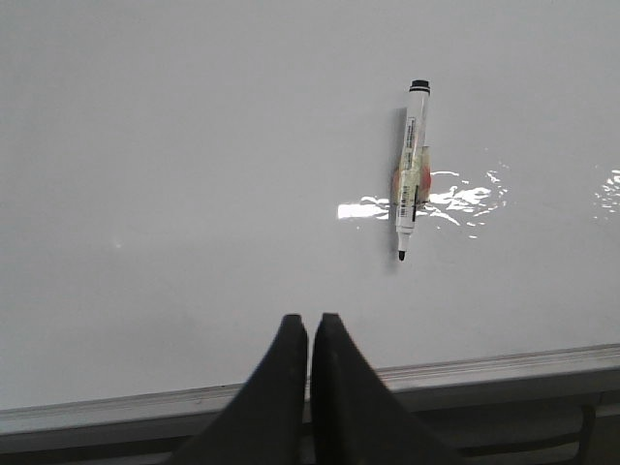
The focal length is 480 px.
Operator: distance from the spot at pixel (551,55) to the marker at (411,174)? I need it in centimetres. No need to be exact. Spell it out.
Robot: Sixteen centimetres
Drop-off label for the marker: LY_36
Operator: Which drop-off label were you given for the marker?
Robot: The drop-off label for the marker is LY_36.
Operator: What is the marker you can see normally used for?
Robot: It is normally used for writing or drawing.
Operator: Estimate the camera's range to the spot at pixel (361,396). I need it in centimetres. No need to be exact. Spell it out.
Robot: Eight centimetres
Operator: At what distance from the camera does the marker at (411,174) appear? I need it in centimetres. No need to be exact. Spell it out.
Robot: Thirty-six centimetres
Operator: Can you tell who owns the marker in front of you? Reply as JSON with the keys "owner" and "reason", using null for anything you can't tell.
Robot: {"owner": null, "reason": "The photo doesn't show who the marker belongs to."}
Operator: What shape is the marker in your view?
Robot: The marker is long, thin and roughly cylindrical.
